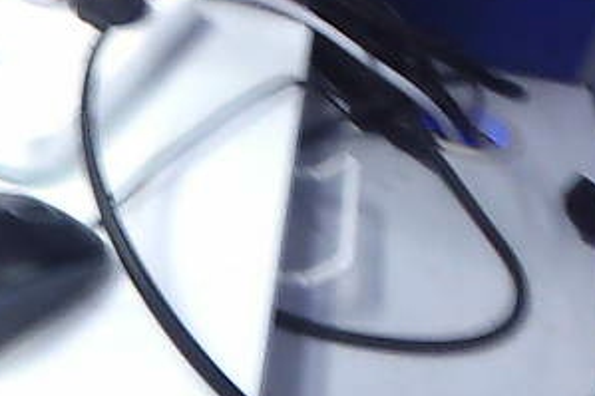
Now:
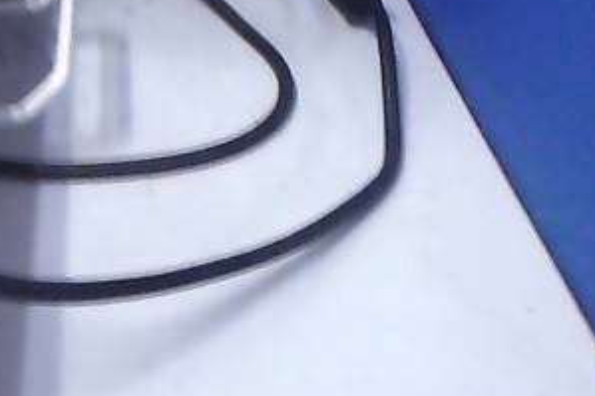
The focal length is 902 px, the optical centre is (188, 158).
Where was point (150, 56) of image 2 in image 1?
[403, 235]
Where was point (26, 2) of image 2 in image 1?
[309, 173]
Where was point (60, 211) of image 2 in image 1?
[323, 370]
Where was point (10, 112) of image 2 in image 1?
[297, 279]
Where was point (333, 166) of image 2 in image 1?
[557, 382]
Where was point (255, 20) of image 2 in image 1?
[497, 219]
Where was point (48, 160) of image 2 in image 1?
[314, 319]
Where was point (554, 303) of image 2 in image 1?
out of view
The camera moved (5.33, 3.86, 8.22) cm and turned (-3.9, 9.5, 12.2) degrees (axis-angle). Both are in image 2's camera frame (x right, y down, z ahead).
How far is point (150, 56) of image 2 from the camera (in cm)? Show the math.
In image 1: (403, 235)
Lens distortion: small
Corrected for the turn = (403, 235) rotated by (3.9, -9.5, -12.2) degrees = (255, 142)
Parallax in x = 255 - 150 = 105 px
Pixels from centre = 255 - 188 = 67 px
Depth = (focal length × move right - pixels from centre × move ahead) / parallax = (902 × 5.33 - 67 × 8.22) / 105 = (4807.66 - 550.74) / 105 = 4256.92 / 105 = 40.5 cm
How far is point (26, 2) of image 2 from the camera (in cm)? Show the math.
In image 1: (309, 173)
Lens distortion: small
Corrected for the turn = (309, 173) rotated by (3.9, -9.5, -12.2) degrees = (154, 102)
Parallax in x = 154 - 26 = 128 px
Pixels from centre = 154 - 188 = -34 px
Depth = (focal length × move right - pixels from centre × move ahead) / parallax = (902 × 5.33 - (-34) × 8.22) / 128 = (4807.66 - (-279.48)) / 128 = 5087.14 / 128 = 39.7 cm
